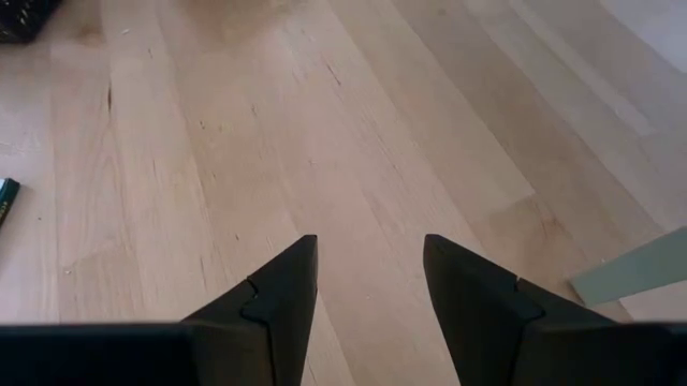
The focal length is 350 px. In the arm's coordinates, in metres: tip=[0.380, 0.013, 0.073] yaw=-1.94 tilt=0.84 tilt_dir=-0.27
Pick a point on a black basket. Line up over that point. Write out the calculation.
Black basket: pixel (23, 28)
Where the gripper would land: (378, 300)
Error right in the picture: about -0.289 m
Error up in the picture: about 0.221 m
Picture right, in the arm's axes = (cos(yaw), sin(yaw)) = (cos(-1.94), sin(-1.94)) = (-0.361, -0.933)
Picture up, in the arm's axes = (-sin(yaw), cos(yaw)) = (0.933, -0.361)
Move = error right * picture right + error up * picture up = -0.289 * (-0.361, -0.933) + 0.221 * (0.933, -0.361) = (0.311, 0.190) m
New position = tip + move = (0.380, 0.013) + (0.311, 0.190) = (0.691, 0.203) m
Length of the move = sqrt(0.311^2 + 0.190^2) = 0.364 m
Already lined up (within 0.02 m)? 0.364 >= 0.02, so no
